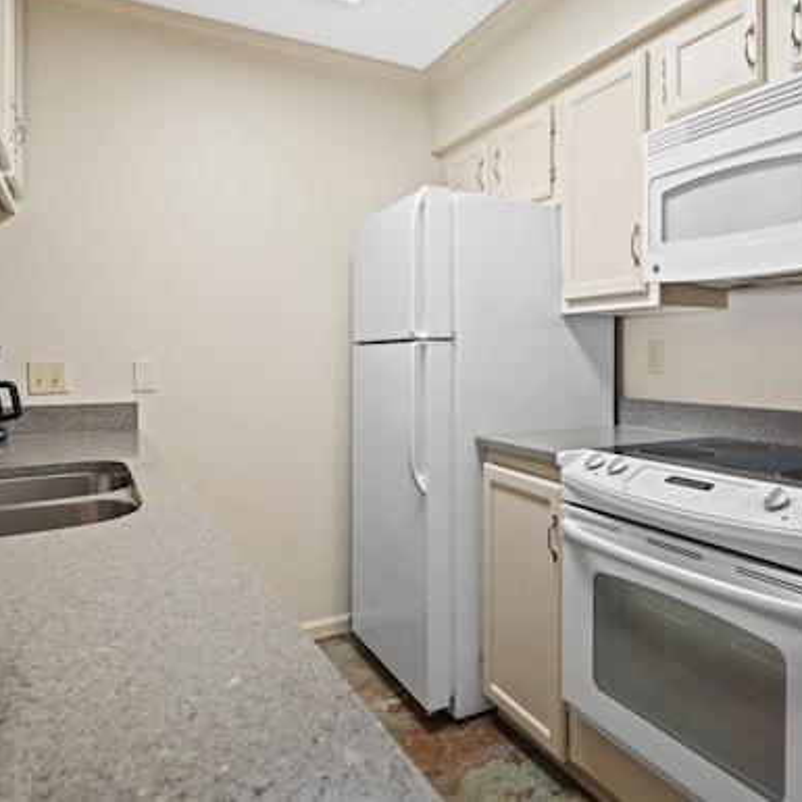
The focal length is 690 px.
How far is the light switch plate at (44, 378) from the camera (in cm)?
234.6
